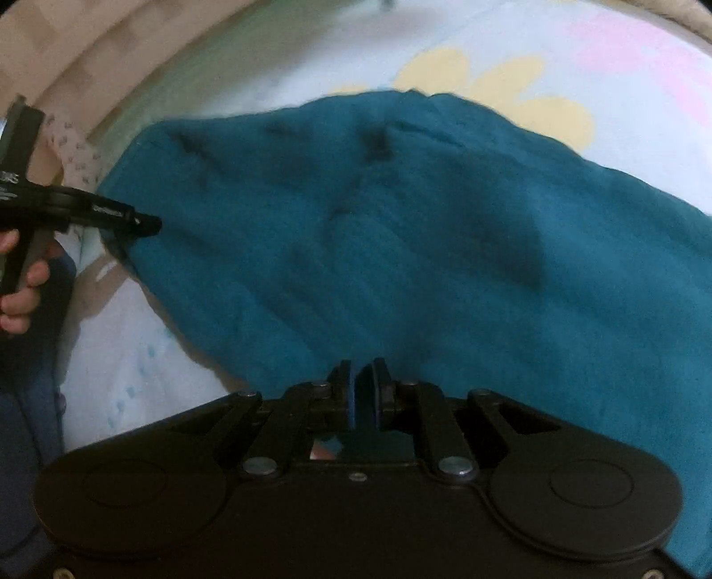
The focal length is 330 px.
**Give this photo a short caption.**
Gripper over cloth on a bed

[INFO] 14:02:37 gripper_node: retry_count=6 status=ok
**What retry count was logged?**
The logged retry count was 6.

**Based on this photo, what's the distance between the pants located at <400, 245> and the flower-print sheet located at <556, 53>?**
About 9.5 inches.

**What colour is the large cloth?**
Dark teal

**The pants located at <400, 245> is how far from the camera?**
About 5.5 inches.

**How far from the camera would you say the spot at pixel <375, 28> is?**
About 10.7 inches.

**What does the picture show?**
A black gripper is over a spread-out teal cloth on a flower-print sheet, with a hand holding another black device at the left.

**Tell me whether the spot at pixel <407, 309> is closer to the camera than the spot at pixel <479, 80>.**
Yes.

